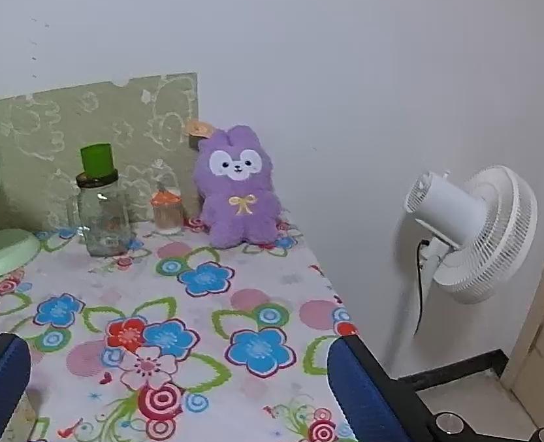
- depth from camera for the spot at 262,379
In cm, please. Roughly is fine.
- 41 cm
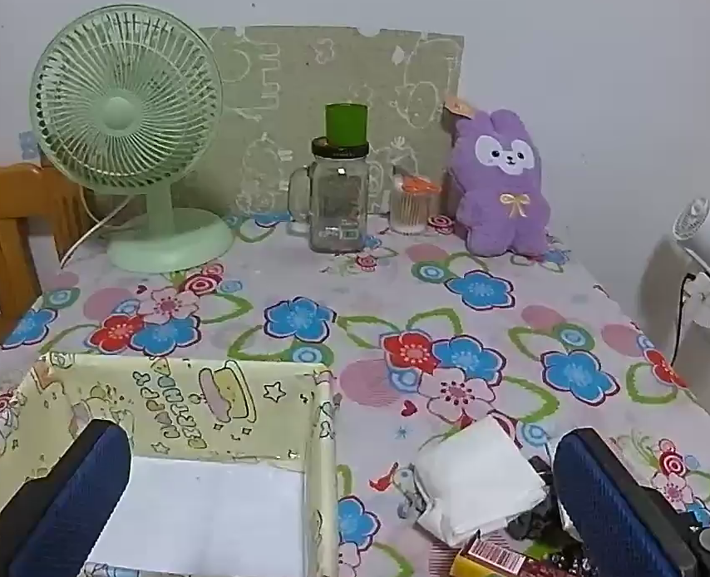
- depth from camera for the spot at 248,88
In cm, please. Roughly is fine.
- 68 cm
